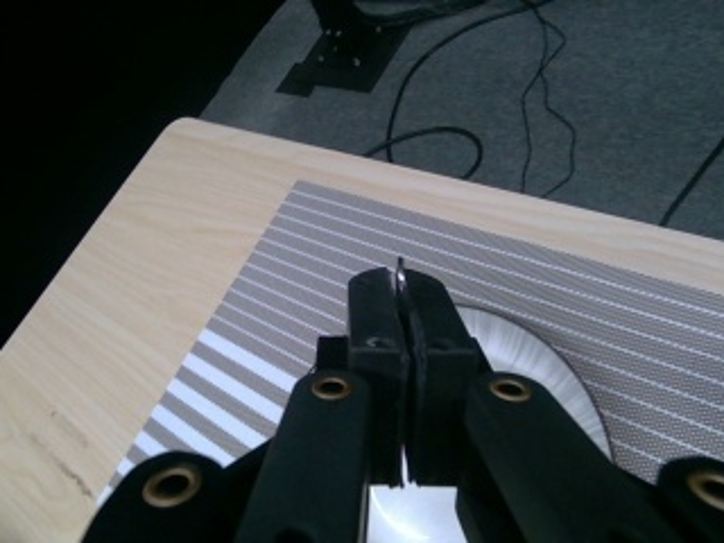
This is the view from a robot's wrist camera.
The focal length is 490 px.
The surface at <109, 154> and the surface at <553, 139> are 40.5 inches apart.
From the lens, the surface at <304, 245> is about 15.7 inches away.
The surface at <12, 254> is at a depth of 34.2 inches.
The surface at <182, 437> is at a depth of 14.1 inches.
In camera coordinates, the surface at <573, 96> has a depth of 48.5 inches.
Seen from the camera, the surface at <553, 139> lies at a depth of 47.1 inches.
From where the picture was taken, the surface at <677, 195> is about 41.0 inches away.
In camera coordinates, the surface at <109, 154> has a depth of 42.0 inches.
